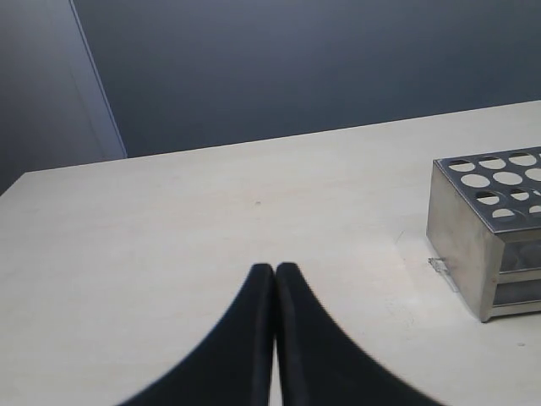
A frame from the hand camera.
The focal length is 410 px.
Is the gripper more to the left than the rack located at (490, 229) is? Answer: Yes
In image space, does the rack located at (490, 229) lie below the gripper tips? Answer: No
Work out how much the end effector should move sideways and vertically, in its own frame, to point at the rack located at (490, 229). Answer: 6.2 in to the right, 2.6 in down
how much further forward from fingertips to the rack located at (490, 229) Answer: 6.8 in
